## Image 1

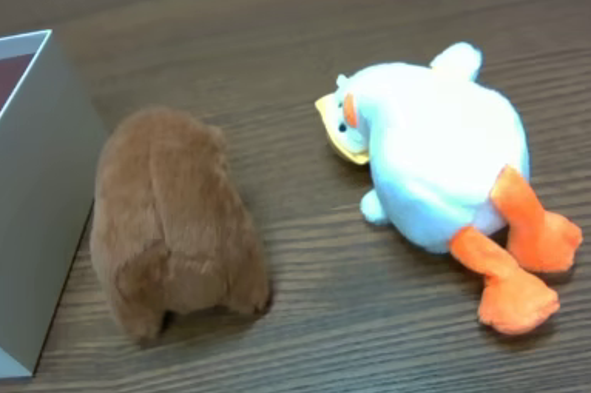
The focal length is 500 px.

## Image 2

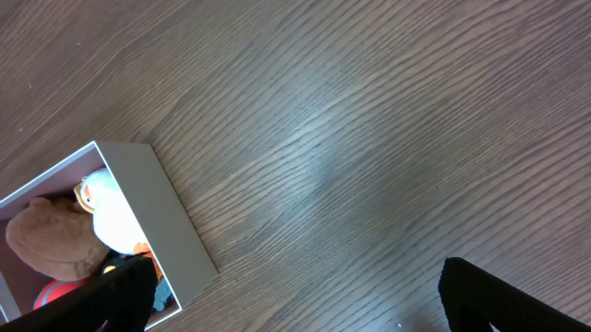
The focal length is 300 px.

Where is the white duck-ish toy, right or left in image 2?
left
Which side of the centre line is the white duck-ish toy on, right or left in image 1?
right
